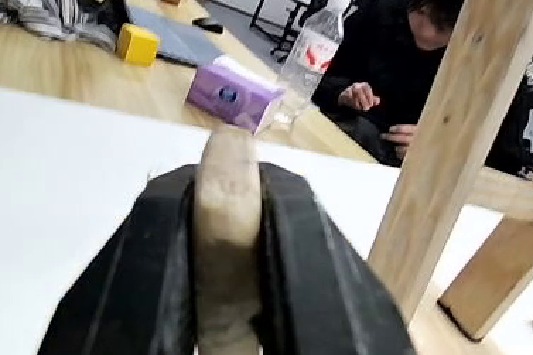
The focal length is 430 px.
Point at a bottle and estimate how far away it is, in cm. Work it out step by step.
Position in the image: (318, 41)
Endpoints: (291, 49), (327, 66)
Size in the image = √((327 − 291)² + (66 − 49)²) = 40 px
Physical size ≈ 6.3 cm
Distance = focal length × physical size / size in the image = 430 × 6.3 / 40 = 67.7 cm
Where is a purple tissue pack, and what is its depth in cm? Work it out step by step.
Position in the image: (226, 91)
Endpoints: (222, 118), (245, 73)
Size in the image = √((245 − 222)² + (118 − 73)²) = 51 px
Physical size ≈ 7.4 cm
Distance = focal length × physical size / size in the image = 430 × 7.4 / 51 = 62.4 cm
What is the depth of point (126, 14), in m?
0.739
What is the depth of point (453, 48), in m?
0.225
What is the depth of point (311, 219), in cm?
6.9
